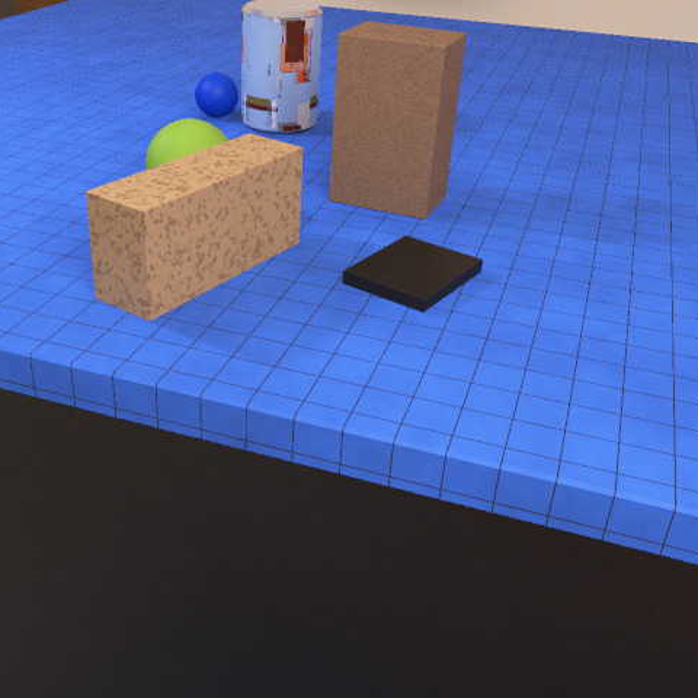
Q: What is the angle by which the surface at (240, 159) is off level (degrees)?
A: 0°
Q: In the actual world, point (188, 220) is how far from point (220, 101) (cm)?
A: 37.5 cm
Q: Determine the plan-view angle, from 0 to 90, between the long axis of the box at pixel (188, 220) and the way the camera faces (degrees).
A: 31°
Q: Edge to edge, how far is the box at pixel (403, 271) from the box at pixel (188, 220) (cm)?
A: 5.8 cm
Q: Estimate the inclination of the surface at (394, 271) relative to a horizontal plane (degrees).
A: 0°
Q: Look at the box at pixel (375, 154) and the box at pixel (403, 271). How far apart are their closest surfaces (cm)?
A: 5.6 cm
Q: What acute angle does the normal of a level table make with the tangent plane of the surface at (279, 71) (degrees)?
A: 0°
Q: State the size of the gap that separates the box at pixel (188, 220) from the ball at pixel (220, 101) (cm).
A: 25.9 cm
